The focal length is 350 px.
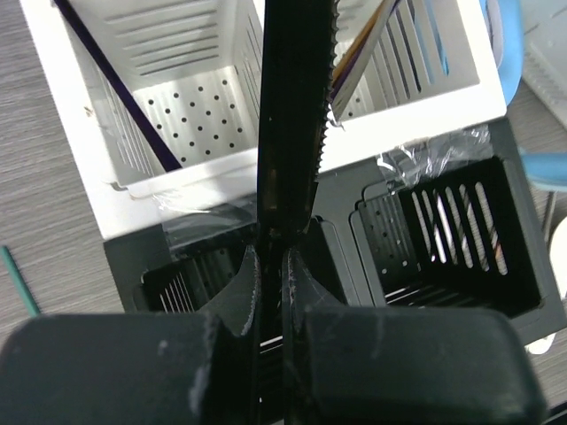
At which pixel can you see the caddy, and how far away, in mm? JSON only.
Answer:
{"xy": [496, 169], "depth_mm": 165}

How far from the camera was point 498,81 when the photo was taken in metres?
0.160

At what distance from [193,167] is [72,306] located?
7.18 inches

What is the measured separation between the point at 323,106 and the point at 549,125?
1.061 ft

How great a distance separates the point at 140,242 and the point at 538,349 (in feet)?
1.140

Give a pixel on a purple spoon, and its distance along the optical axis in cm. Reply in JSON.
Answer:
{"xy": [116, 88], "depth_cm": 15.4}

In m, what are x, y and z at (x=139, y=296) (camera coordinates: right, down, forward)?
(-0.056, 0.032, 0.134)

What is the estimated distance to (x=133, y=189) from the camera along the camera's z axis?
0.437 ft

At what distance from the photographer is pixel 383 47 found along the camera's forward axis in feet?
0.728

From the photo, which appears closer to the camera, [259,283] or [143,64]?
[259,283]

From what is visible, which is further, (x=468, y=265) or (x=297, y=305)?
(x=468, y=265)

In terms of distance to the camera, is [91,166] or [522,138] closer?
[91,166]

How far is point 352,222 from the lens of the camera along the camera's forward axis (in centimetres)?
14.8

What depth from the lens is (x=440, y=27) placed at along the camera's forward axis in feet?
0.558

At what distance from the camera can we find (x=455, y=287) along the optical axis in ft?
0.731

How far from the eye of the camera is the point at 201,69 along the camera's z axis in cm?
23.1

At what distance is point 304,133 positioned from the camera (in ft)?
0.336

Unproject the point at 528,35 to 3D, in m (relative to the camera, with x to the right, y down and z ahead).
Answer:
(0.197, -0.144, 0.278)

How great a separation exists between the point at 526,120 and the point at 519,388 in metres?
0.360

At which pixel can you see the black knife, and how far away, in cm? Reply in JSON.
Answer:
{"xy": [288, 133], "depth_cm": 10.3}
